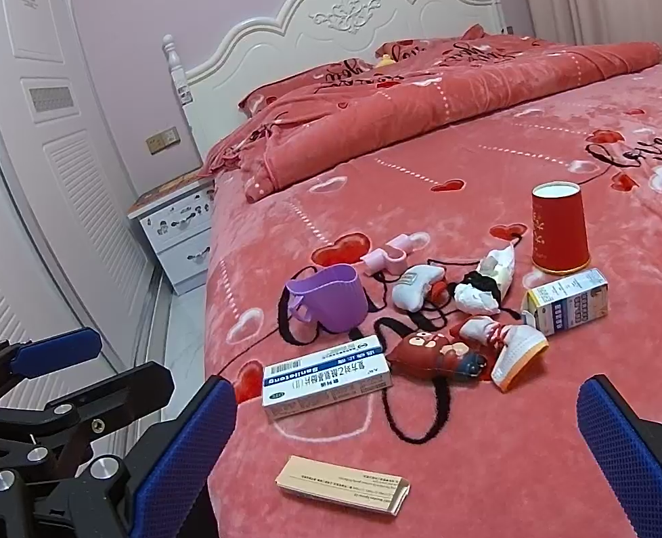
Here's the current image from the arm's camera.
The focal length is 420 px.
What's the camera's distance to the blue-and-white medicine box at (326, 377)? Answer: The camera is separated from the blue-and-white medicine box at (326, 377) by 34.8 centimeters.
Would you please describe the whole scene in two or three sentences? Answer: A bed with a pinkish-red, heart-patterned cover and an ornate white headboard has a group of small items spread on it, including a purple cup, a red paper cup, several small boxes and a few crumpled or soft-looking objects. A white nightstand stands beside the bed, with white louvred doors to the left. The black and blue jaws of a gripper are visible at the lower left and right edges.
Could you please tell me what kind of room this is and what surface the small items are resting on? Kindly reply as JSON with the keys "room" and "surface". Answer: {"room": "bedroom", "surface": "bed with a pinkish-red, heart-patterned cover"}
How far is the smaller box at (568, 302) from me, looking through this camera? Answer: Seen from the camera, the smaller box at (568, 302) lies at a depth of 30.1 centimeters.
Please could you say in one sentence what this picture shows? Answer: The picture shows a gripper's view of assorted small items, such as cups and boxes, lying on a pinkish-red bed in a bedroom.
